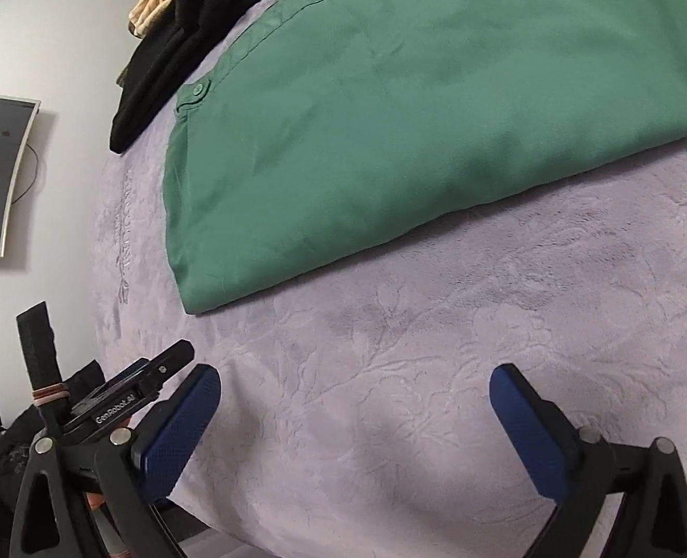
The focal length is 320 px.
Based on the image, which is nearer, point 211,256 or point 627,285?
point 627,285

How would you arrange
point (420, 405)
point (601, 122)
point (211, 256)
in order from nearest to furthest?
point (601, 122) < point (420, 405) < point (211, 256)

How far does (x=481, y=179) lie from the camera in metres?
0.14

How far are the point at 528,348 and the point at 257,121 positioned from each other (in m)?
0.28

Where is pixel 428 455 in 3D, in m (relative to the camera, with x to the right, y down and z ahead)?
(0.050, 0.106, 0.168)

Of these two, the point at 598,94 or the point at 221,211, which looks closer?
the point at 598,94

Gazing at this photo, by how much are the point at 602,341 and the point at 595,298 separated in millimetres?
22

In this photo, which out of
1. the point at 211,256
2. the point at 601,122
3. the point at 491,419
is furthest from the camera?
the point at 211,256

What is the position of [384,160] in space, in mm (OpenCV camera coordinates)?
(21, -62, 161)

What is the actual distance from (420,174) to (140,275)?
44.7 centimetres

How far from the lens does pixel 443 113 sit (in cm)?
14.6

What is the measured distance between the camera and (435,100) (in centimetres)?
15.0

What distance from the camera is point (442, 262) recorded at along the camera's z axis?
0.569 feet

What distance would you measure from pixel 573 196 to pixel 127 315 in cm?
58.9

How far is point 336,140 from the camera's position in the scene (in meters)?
0.19

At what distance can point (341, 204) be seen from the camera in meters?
0.18

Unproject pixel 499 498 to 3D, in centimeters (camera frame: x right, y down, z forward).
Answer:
(8.8, 12.7, 13.7)

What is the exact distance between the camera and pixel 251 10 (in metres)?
0.30

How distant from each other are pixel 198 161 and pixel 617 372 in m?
0.39

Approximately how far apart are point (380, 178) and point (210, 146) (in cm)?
22.4

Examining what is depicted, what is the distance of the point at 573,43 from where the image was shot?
0.12 m

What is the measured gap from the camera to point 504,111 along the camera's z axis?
130mm

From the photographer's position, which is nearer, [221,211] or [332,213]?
[332,213]
